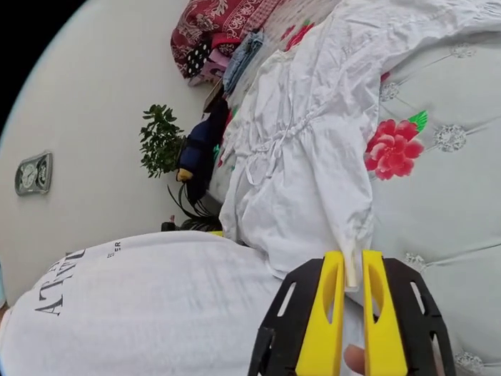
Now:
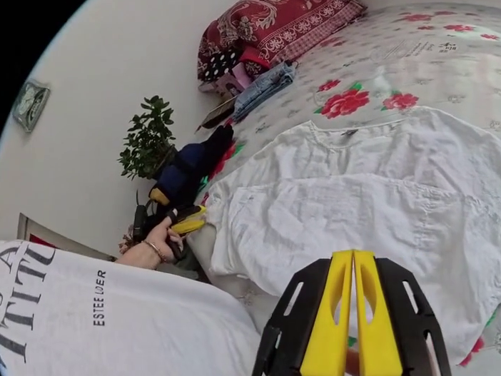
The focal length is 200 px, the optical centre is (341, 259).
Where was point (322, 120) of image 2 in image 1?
[285, 59]
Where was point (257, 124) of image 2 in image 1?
[243, 87]
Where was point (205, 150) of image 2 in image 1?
[209, 125]
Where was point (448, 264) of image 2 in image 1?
[376, 100]
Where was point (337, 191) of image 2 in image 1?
[291, 96]
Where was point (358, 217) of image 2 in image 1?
[305, 103]
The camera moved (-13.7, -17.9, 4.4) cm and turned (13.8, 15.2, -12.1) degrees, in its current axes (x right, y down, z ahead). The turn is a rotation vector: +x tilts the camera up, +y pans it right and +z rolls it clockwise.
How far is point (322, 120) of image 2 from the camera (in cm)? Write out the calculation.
Same point in image 1: (285, 59)
Lens distortion: too large to triangulate
Depth by eye ≈ 53.1 cm
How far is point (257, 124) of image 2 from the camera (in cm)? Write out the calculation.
Same point in image 1: (243, 87)
Lens distortion: too large to triangulate
Depth by eye ≈ 72.6 cm
